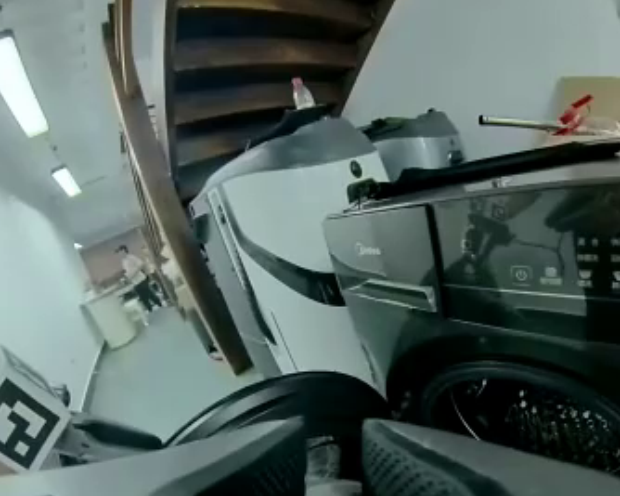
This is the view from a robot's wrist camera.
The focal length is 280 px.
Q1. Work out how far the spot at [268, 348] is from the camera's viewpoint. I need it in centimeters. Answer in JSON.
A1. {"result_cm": 102}

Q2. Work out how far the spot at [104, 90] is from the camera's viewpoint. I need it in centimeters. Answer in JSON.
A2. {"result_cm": 233}

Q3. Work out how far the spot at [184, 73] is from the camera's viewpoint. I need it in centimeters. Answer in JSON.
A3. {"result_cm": 121}

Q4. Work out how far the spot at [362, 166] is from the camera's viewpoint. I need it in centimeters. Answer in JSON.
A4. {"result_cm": 85}

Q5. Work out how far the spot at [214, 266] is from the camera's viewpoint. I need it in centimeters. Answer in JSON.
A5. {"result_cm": 112}

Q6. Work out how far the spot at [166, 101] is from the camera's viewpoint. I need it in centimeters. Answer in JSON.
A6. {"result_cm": 125}

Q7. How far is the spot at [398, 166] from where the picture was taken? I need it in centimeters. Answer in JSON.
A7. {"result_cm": 125}

